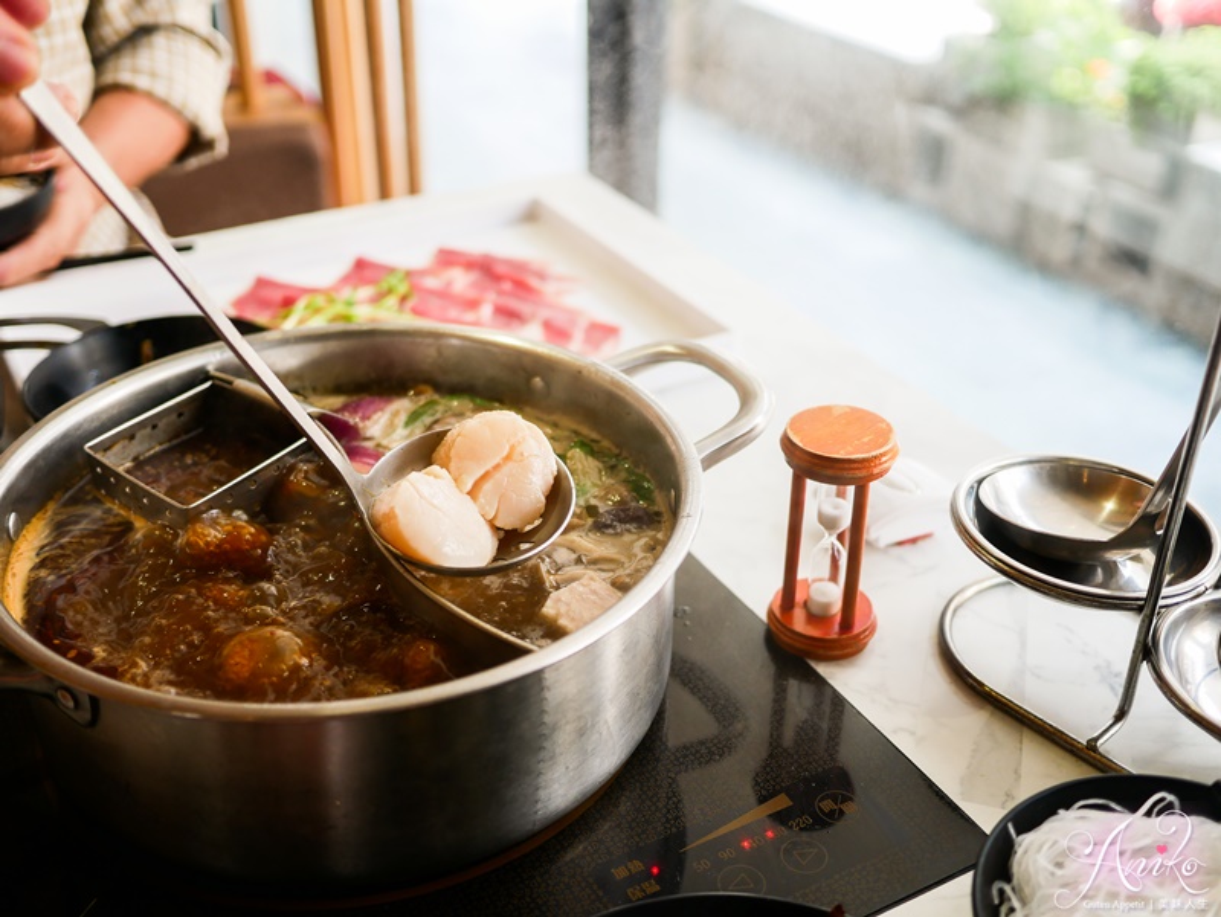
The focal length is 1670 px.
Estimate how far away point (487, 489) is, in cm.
67.0
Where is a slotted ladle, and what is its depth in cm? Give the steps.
Pixel: (272, 383)
Endpoints: (20, 95), (519, 562)
Size in pixels = √((519 - 20)² + (562 - 95)²) = 683 px
Physical size ≈ 27.4 cm
Depth = focal length · physical size / size in pixels = 1670 · 27.4 / 683 = 67.0 cm
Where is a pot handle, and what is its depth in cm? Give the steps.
Pixel: (725, 371)
Endpoints: (646, 344), (760, 432)
Size in pixels = √((760 - 646)² + (432 - 344)²) = 144 px
Physical size ≈ 6.0 cm
Depth = focal length · physical size / size in pixels = 1670 · 6.0 / 144 = 69.6 cm
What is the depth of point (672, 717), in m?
0.67
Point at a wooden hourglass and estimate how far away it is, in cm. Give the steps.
Pixel: (841, 469)
Endpoints: (817, 658), (841, 405)
Size in pixels = √((841 - 817)² + (658 - 405)²) = 254 px
Physical size ≈ 10.3 cm
Depth = focal length · physical size / size in pixels = 1670 · 10.3 / 254 = 67.7 cm
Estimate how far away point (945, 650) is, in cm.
70.3
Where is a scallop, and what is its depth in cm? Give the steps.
Pixel: (501, 466)
Endpoints: (461, 423), (542, 513)
Size in pixels = √((542 - 461)² + (513 - 423)²) = 121 px
Physical size ≈ 4.9 cm
Depth = focal length · physical size / size in pixels = 1670 · 4.9 / 121 = 67.6 cm
